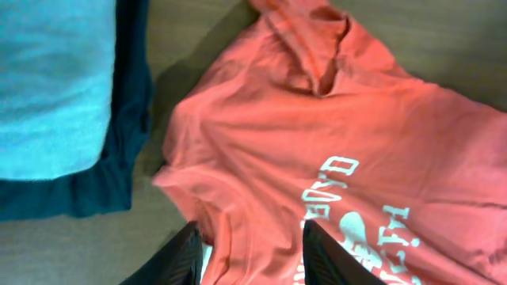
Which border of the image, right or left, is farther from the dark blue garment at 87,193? Right
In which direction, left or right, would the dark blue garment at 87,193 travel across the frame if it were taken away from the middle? Left
